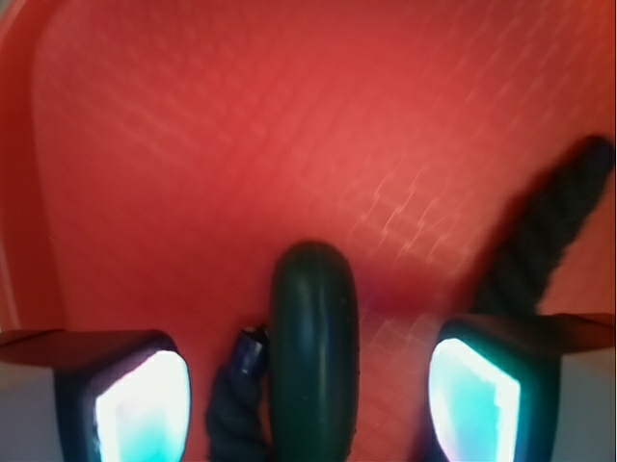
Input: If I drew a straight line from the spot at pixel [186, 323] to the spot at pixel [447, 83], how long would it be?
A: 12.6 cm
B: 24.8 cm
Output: A: 12.6 cm
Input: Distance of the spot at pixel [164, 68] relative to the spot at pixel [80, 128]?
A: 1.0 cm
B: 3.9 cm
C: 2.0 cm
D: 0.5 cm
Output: B: 3.9 cm
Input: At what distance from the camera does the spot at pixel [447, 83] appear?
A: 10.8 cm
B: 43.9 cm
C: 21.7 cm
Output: A: 10.8 cm
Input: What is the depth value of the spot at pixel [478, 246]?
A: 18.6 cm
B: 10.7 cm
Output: B: 10.7 cm
